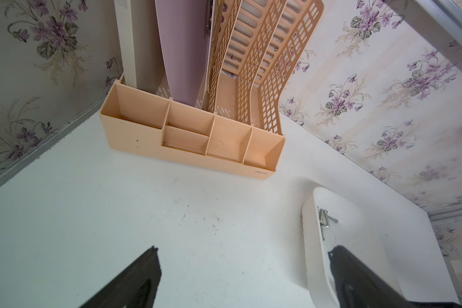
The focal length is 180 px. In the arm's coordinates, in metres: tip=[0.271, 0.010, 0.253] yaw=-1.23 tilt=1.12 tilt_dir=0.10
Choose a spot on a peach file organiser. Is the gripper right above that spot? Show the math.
Peach file organiser: pixel (189, 160)
Where the gripper would land: (179, 272)
Error right in the picture ≈ -0.020 m (measured in the arm's xy plane; from this camera angle, the point appears right of the landing spot)
Error up in the picture ≈ 0.181 m
Picture right, in the arm's axes = (cos(yaw), sin(yaw)) = (cos(-1.23), sin(-1.23)) = (0.334, -0.942)
Picture up, in the arm's axes = (-sin(yaw), cos(yaw)) = (0.942, 0.334)
Move = error right × picture right + error up × picture up = -0.020 × (0.334, -0.942) + 0.181 × (0.942, 0.334) = (0.164, 0.079) m
Goal = tip + move = (0.271, 0.010) + (0.164, 0.079) = (0.435, 0.089) m
Length of the move = √(0.164² + 0.079²) = 0.182 m
Lined up (within 0.02 m)? 0.182 ≥ 0.02, so no
